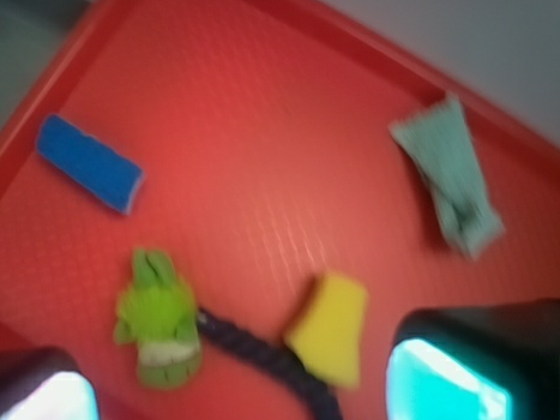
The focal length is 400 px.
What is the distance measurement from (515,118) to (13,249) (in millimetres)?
336

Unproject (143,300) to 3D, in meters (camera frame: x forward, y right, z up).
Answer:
(0.202, -0.071, -0.048)

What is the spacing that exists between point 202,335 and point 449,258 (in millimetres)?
163

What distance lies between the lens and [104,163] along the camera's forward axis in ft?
0.749

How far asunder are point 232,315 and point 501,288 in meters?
0.175

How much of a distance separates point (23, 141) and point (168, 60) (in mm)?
107

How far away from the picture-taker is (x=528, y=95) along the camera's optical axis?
0.284m

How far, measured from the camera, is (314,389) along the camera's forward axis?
22.0cm

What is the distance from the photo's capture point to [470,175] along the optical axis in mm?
245

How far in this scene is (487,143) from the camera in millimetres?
278

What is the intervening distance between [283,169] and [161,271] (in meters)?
0.100

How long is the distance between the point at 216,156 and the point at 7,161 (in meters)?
0.130

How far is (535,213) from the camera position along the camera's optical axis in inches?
10.89

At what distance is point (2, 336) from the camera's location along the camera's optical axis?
209mm

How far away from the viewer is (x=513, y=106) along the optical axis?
0.931 feet

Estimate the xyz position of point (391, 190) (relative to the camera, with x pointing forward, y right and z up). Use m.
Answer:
(0.263, 0.073, 0.013)

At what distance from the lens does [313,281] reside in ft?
0.795

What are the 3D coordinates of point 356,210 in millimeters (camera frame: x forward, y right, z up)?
(257, 49, 0)
